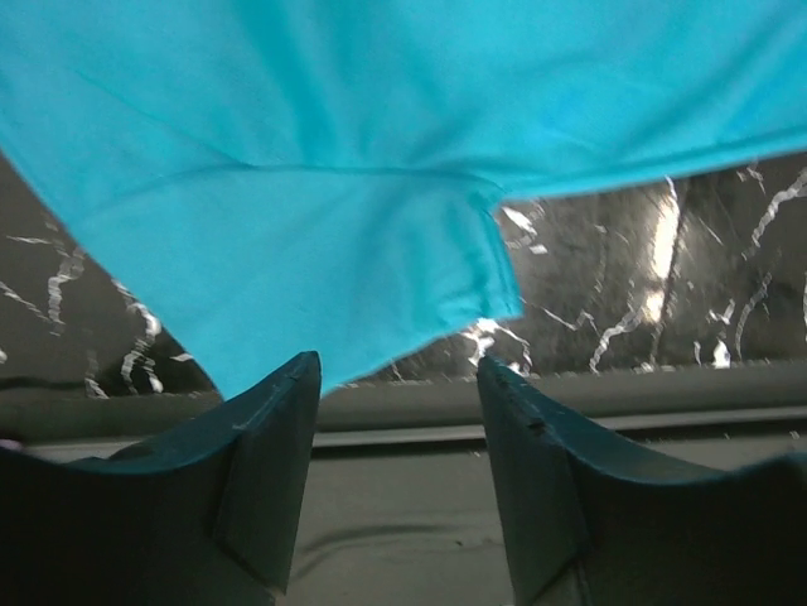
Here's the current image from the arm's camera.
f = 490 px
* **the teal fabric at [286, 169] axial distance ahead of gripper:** 8.5 cm
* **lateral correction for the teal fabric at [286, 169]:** left
